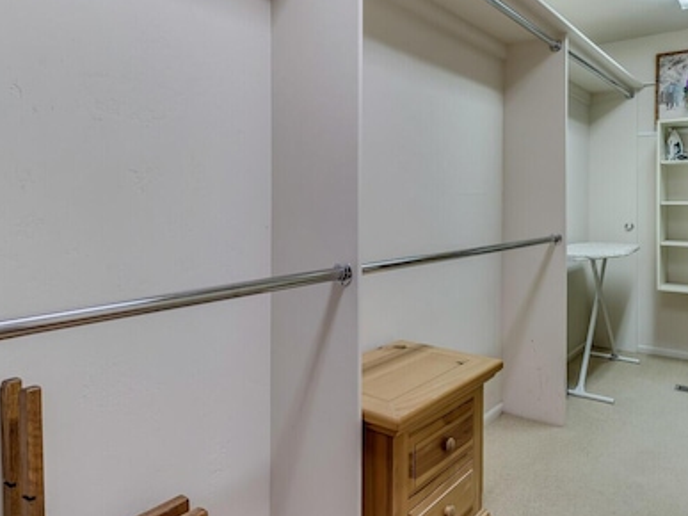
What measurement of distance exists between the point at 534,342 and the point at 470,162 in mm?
1101

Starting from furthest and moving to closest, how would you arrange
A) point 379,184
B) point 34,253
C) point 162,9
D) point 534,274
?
point 534,274 → point 379,184 → point 162,9 → point 34,253

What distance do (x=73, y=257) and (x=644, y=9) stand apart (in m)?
3.93

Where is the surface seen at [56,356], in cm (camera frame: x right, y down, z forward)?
(-63, 21, 117)

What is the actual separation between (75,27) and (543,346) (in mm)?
2715

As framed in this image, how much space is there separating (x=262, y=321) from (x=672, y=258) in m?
3.83

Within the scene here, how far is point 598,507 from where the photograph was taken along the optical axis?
2.19 metres

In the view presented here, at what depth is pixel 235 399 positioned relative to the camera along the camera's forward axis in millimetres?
1556

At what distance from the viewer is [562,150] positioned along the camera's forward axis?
2.83 meters

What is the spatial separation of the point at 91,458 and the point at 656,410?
3165mm

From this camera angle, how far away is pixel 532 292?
301cm

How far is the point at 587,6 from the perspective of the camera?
11.3 feet

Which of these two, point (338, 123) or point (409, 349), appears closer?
point (338, 123)

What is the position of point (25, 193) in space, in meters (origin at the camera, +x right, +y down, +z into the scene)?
(-0.67, -0.14, 1.09)

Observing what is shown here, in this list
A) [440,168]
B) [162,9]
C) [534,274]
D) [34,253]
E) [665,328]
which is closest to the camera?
[34,253]

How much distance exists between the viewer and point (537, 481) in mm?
2404

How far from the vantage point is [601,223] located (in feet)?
14.6

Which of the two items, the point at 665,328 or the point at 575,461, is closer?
the point at 575,461

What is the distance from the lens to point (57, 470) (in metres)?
1.18

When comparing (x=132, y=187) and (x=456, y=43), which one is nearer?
(x=132, y=187)

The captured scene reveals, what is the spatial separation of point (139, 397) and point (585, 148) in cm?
418

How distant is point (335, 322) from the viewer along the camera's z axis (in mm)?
1487

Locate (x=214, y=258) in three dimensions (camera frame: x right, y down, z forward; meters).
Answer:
(-0.36, 0.00, 1.47)
